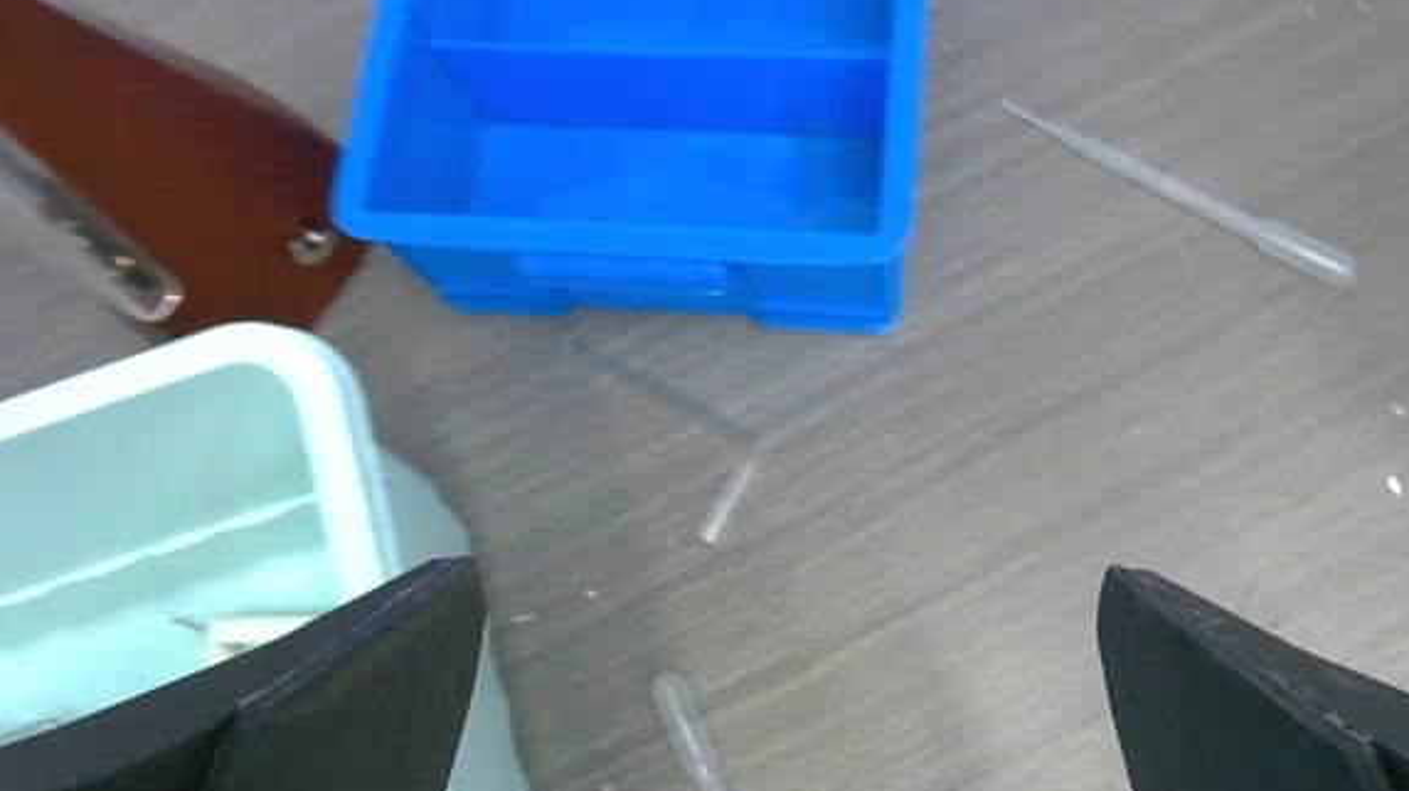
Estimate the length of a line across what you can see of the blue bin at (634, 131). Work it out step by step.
Physical size ≈ 19.8 cm
Opposite edges: (362, 68), (918, 99)
Size in the image = √((918 - 362)² + (99 - 68)²) = 557 px
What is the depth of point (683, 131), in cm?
45.0
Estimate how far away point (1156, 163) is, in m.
0.434
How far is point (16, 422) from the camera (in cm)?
29.1
